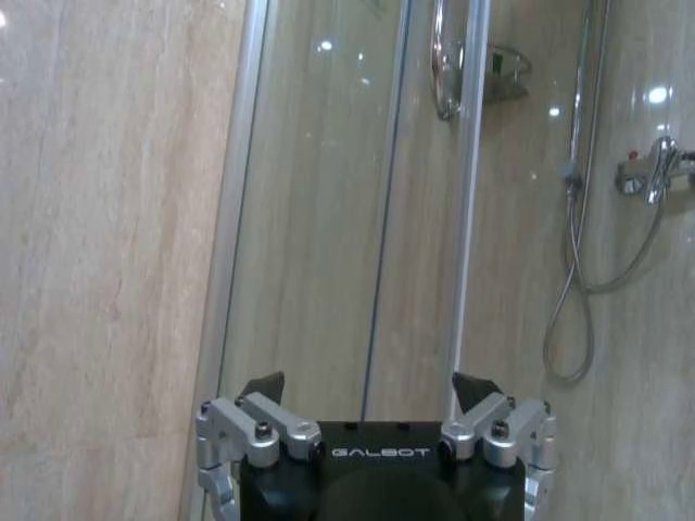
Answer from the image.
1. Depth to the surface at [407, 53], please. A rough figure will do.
Depth: 442 mm.
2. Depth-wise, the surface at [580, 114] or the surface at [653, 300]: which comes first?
That's the surface at [653, 300].
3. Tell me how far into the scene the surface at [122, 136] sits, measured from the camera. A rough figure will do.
566 mm, roughly.
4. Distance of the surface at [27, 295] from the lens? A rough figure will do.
Close to 502 mm.
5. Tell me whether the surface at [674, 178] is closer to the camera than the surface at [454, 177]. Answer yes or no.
No.
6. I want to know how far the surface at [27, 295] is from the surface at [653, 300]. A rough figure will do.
Somewhere around 1270 mm.
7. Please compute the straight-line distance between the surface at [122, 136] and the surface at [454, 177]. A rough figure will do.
About 522 mm, straight-line.
